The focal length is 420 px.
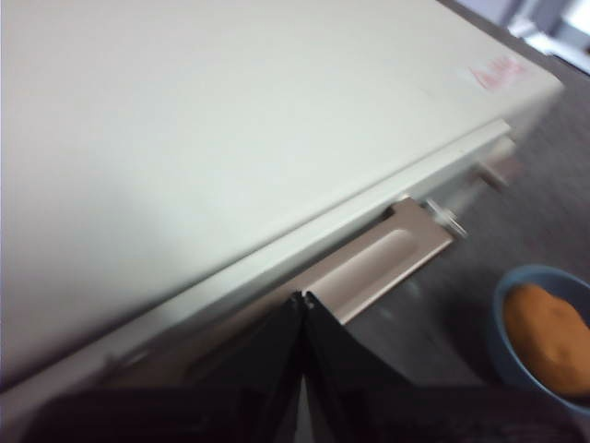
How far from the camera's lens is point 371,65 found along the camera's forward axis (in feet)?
0.70

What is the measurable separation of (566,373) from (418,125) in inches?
9.47

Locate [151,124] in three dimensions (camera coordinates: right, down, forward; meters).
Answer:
(-0.056, -0.037, 0.158)

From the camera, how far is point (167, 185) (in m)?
0.14

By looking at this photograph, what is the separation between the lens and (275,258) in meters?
0.13

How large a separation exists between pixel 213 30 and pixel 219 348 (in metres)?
0.16

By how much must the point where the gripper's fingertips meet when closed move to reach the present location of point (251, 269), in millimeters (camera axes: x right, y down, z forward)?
(-17, -15, 6)

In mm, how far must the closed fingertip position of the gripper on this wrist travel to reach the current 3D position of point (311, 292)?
10

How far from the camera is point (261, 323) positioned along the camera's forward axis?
0.13m

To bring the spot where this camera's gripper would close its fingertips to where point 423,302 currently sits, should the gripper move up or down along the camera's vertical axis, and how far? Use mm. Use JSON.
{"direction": "down", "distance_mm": 43}

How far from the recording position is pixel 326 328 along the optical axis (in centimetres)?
10.4

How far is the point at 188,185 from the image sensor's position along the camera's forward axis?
0.465 feet

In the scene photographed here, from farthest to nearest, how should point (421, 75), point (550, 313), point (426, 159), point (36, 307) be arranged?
point (550, 313)
point (421, 75)
point (426, 159)
point (36, 307)

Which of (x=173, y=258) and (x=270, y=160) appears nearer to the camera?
(x=173, y=258)

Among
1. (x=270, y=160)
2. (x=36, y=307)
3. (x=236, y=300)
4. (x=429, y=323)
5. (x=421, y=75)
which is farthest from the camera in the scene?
(x=429, y=323)

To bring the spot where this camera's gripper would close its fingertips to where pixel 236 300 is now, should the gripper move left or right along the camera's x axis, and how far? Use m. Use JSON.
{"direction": "left", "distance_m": 0.021}

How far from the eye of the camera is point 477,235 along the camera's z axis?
44.8 centimetres

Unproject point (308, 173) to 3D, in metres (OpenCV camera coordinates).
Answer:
(0.002, -0.018, 0.156)

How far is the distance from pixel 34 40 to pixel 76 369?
149 millimetres

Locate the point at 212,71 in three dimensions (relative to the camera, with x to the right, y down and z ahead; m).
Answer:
(-0.039, -0.067, 0.186)

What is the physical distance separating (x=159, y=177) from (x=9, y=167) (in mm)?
46

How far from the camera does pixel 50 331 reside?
10.5 cm

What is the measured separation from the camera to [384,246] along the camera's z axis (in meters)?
0.16

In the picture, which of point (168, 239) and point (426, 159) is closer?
point (168, 239)

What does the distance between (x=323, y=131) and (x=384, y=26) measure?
11.1 cm

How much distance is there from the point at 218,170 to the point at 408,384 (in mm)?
98
